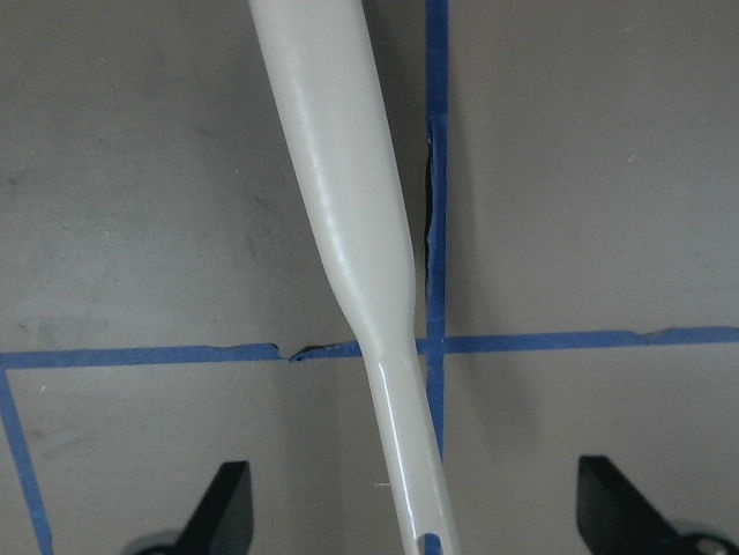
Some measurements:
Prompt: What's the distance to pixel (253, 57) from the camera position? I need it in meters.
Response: 0.238

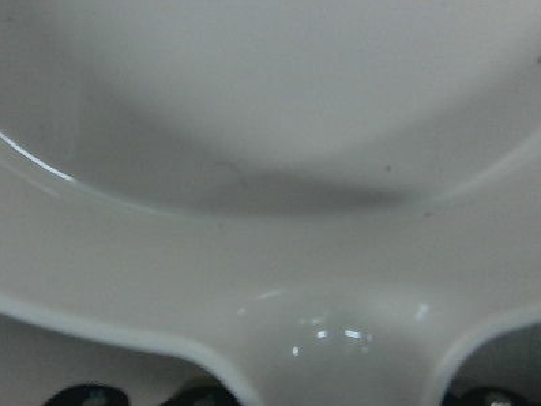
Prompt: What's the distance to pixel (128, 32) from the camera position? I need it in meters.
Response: 0.157

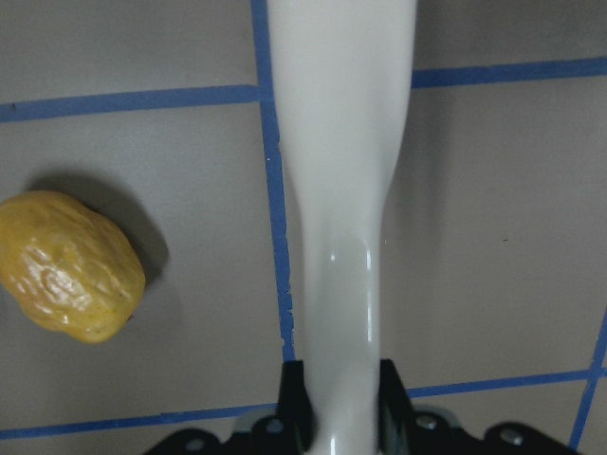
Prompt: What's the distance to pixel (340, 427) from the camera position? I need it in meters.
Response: 0.131

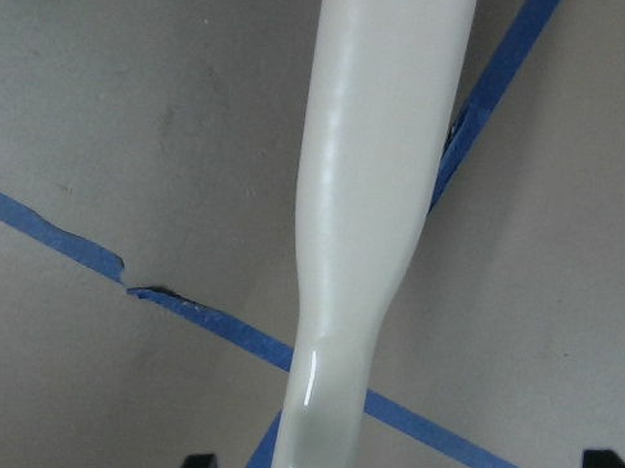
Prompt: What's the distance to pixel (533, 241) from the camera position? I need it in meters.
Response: 0.212

